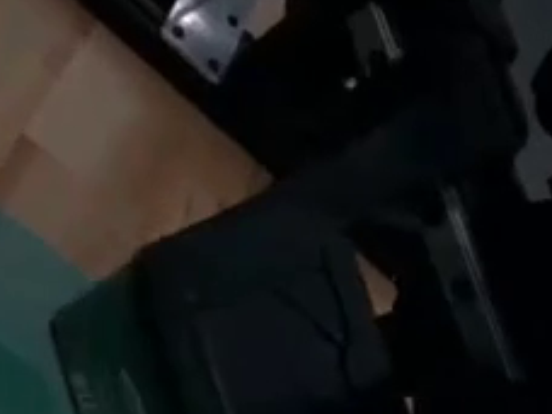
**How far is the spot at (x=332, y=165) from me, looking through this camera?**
About 16.4 cm.

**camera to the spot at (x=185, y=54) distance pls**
About 50.3 cm.

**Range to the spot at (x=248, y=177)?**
About 52.2 cm.

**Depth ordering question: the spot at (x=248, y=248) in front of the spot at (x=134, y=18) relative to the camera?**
Yes.

